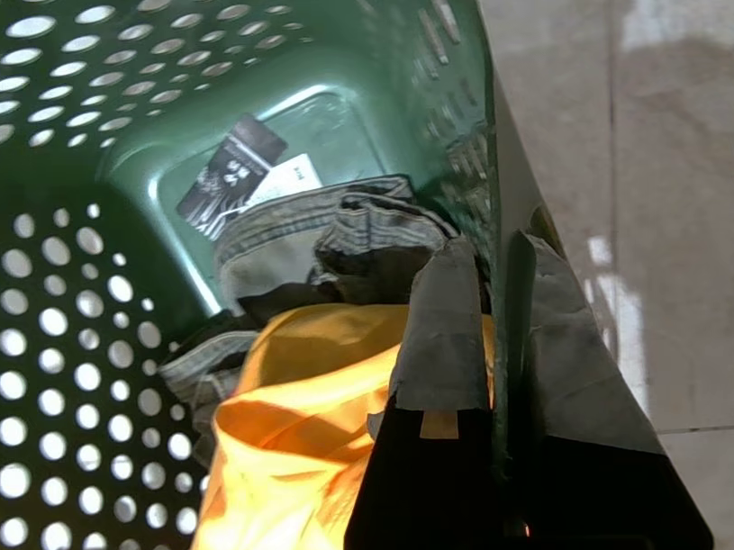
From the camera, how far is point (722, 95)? 0.387 meters
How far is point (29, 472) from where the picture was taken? 0.277 meters
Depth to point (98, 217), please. 0.382 meters
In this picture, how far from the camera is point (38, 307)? 0.317 meters
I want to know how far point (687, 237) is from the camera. 0.414 meters
